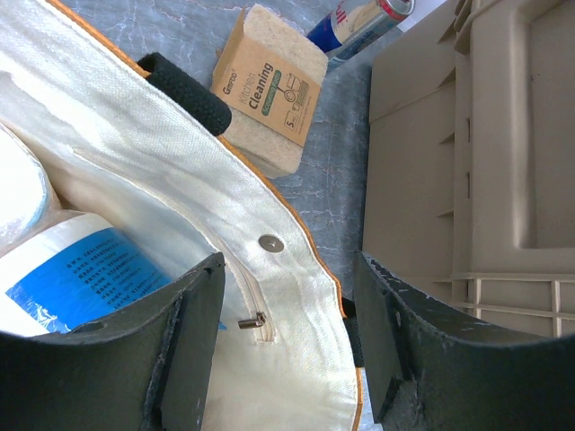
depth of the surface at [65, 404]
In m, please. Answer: 0.050 metres
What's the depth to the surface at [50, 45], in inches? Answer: 3.9 inches
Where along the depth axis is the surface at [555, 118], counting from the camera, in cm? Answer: 22.2 centimetres
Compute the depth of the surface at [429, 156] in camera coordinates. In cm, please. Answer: 36.0 centimetres
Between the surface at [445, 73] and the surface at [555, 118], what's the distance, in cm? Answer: 16.2 centimetres
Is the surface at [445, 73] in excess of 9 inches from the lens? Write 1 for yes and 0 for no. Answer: 1
